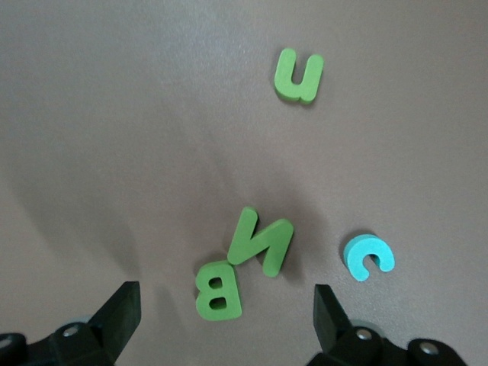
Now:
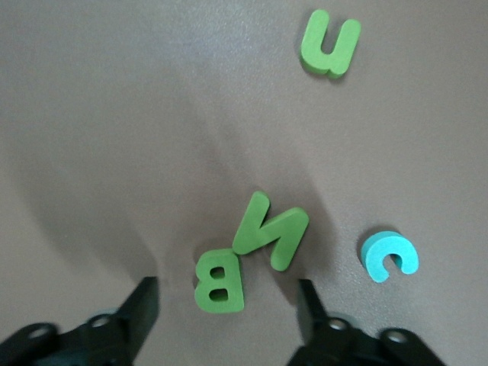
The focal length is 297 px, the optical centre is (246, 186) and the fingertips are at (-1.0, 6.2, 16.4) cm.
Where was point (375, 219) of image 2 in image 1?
[353, 224]
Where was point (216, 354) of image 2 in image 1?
[219, 360]
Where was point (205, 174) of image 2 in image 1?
[199, 194]
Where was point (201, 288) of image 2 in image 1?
[202, 298]
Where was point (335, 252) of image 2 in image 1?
[320, 257]
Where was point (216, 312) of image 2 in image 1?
[216, 319]
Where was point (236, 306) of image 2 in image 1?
[234, 313]
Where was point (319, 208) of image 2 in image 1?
[302, 217]
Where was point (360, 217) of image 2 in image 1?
[339, 223]
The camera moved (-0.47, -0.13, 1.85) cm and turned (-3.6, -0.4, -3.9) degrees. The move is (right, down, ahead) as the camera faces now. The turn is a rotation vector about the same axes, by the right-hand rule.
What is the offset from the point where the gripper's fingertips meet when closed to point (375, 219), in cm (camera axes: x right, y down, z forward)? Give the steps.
Match in image 1: (353, 224)
Lens distortion: small
Without the rotation = (353, 224) rotated by (3.6, 0.4, 3.9) degrees = (352, 212)
Shift in x = 352 - 375 = -23 px
Pixels from centre = 352 - 246 = 106 px
Depth = (focal length · move right - pixels from centre · move ahead) / shift = (297 · (-0.47) - 106 · 1.85) / (-23) = (-139.59 - 196.1) / (-23) = -335.69 / (-23) = 14.6 cm
Right of the camera = (x - centre x) · depth / focal length = (375 - 246) · 14.6 / 297 = 6.3 cm
Down from the camera = (y - centre y) · depth / focal length = (219 - 186) · 14.6 / 297 = 1.6 cm
Offset = (right, down, depth) - fingertips = (6.3, 1.6, 14.6) - (-1.0, 6.2, 16.4) = (7.3, -4.6, -1.8) cm
Between the fingers? no
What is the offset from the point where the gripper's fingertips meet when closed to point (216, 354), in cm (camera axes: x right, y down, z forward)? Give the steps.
Match in image 1: (219, 360)
Lens distortion: small
Without the rotation = (219, 360) rotated by (3.6, 0.4, 3.9) degrees = (211, 334)
Shift in y = 334 - 354 = -20 px
Pixels from centre = 334 - 186 = 148 px
Depth = (focal length · move down - pixels from centre · move ahead) / shift = (297 · (-0.13) - 148 · 1.85) / (-20) = (-38.61 - 273.8) / (-20) = -312.41 / (-20) = 15.6 cm
Right of the camera = (x - centre x) · depth / focal length = (216 - 246) · 15.6 / 297 = -1.6 cm
Down from the camera = (y - centre y) · depth / focal length = (354 - 186) · 15.6 / 297 = 8.8 cm
Offset = (right, down, depth) - fingertips = (-1.6, 8.8, 15.6) - (-1.0, 6.2, 16.4) = (-0.6, 2.6, -0.8) cm
Between the fingers? no
